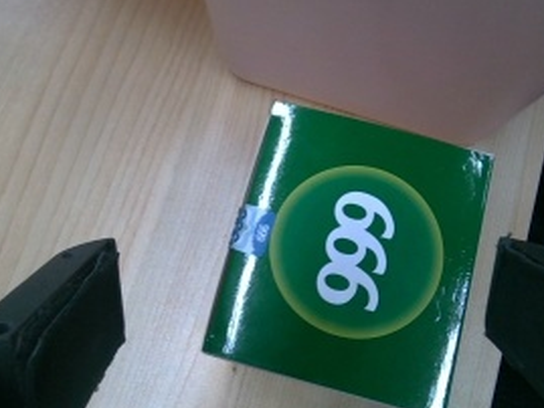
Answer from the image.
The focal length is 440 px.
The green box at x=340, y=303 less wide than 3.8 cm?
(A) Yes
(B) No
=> B
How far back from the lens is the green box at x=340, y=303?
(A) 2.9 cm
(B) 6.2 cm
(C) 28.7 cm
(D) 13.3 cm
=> D
